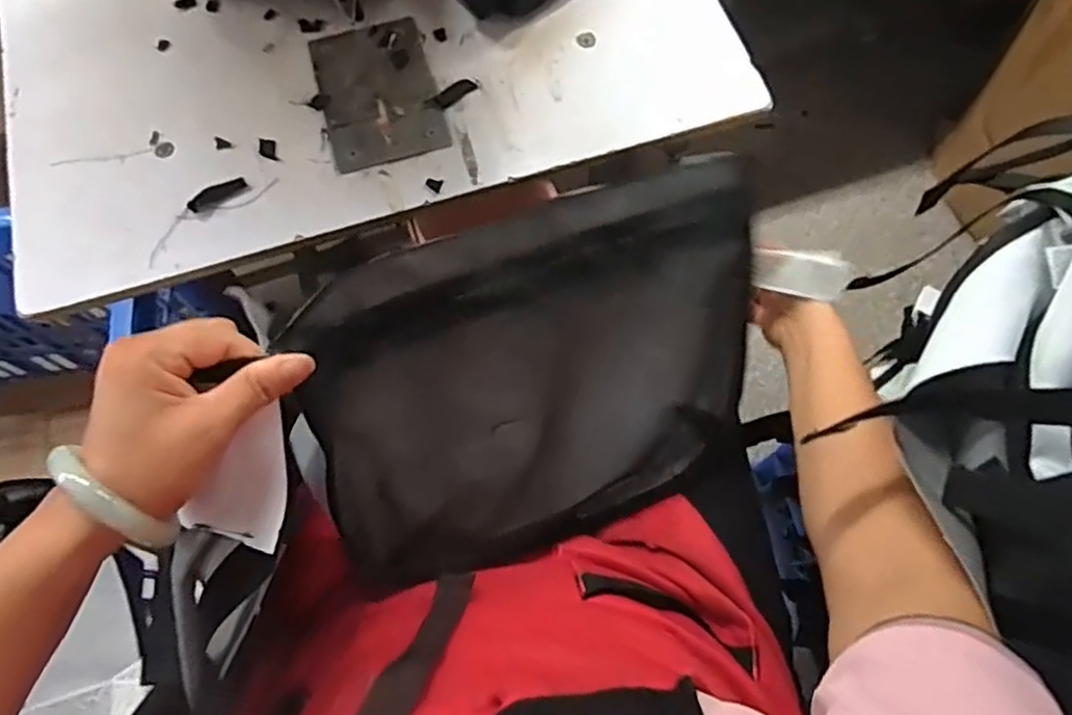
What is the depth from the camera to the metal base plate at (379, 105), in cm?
57.1
